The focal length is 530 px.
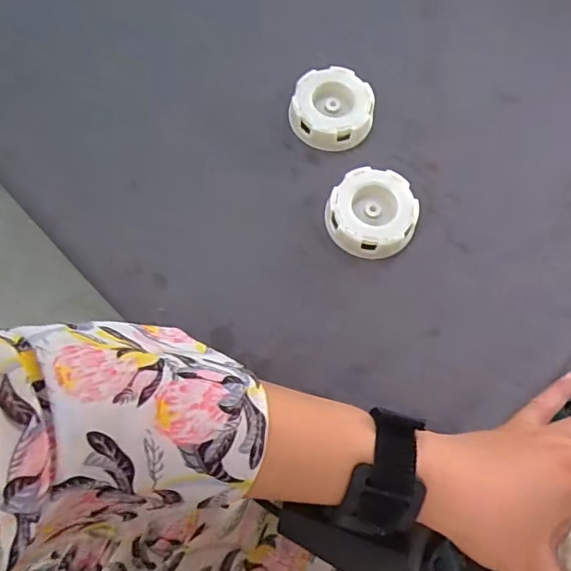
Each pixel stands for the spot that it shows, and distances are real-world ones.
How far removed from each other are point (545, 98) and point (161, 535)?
0.499 meters

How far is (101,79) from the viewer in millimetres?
475

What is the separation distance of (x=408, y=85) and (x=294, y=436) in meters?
0.322

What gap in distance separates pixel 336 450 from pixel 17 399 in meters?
0.145

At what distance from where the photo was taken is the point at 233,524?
456 millimetres

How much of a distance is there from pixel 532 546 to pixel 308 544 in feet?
0.393

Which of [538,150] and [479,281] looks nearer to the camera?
[479,281]

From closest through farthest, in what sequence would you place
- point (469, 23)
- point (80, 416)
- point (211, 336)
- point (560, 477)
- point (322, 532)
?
point (80, 416)
point (560, 477)
point (322, 532)
point (211, 336)
point (469, 23)

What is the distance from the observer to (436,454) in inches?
10.59

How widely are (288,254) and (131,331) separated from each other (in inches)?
5.54

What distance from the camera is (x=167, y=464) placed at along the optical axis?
24.8 cm

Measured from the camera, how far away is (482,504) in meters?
0.260

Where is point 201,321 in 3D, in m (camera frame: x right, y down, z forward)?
(-0.058, 0.025, 0.370)

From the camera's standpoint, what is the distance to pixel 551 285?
0.380 m

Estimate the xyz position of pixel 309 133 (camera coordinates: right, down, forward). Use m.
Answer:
(0.019, -0.119, 0.416)

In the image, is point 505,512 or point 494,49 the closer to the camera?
point 505,512

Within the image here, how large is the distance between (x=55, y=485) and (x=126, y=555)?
25.3cm

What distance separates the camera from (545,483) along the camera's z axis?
261 millimetres

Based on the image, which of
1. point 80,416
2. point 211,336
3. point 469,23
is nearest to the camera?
point 80,416

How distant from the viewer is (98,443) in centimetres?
24.0

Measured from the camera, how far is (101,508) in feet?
0.890

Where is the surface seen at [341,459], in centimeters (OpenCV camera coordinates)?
(2.7, 8.4, 25.7)

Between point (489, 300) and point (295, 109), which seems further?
point (295, 109)
